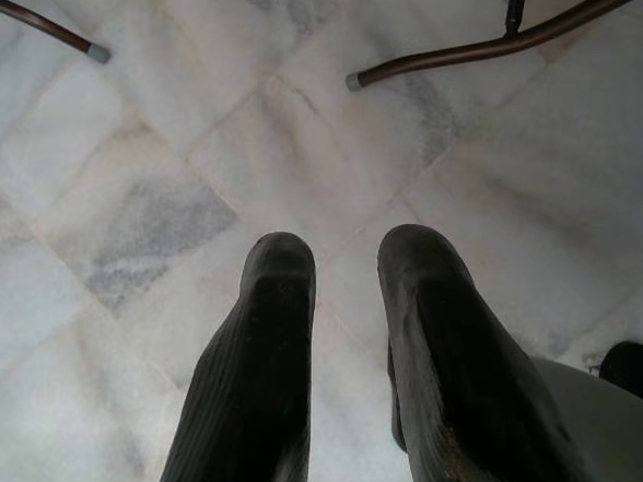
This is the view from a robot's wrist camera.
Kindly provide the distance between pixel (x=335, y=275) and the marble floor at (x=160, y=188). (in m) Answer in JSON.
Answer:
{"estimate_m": 0.302}
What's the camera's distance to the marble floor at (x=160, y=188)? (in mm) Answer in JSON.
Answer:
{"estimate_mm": 691}
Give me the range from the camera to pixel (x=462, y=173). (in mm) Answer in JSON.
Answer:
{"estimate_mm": 656}
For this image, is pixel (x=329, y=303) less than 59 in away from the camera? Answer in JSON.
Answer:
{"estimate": true}
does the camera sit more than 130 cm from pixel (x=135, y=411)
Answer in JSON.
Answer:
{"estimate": false}
